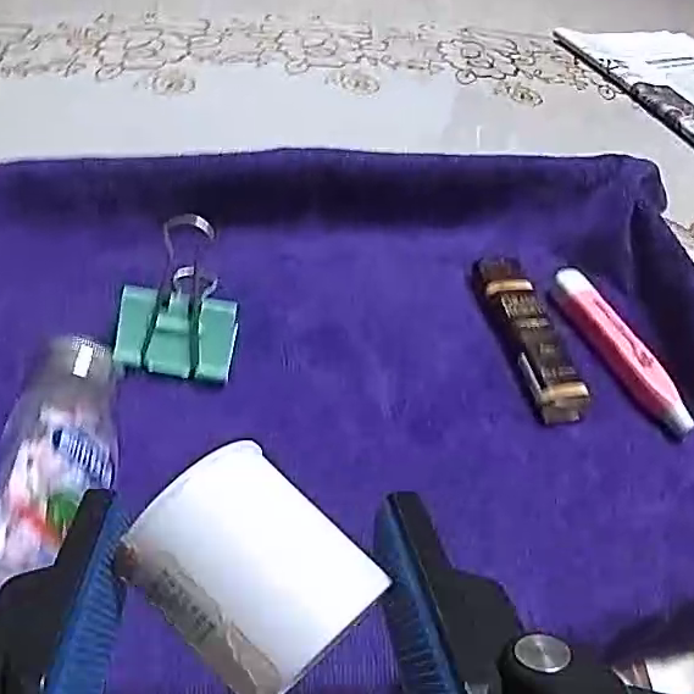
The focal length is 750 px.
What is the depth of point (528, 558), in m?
0.226
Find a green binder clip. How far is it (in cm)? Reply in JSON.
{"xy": [171, 329], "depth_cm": 26.2}
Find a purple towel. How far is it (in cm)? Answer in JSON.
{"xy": [373, 379], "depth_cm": 27.1}
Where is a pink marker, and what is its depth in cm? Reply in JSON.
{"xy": [577, 296], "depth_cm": 29.6}
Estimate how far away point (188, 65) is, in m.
0.431
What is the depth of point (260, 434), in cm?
25.1
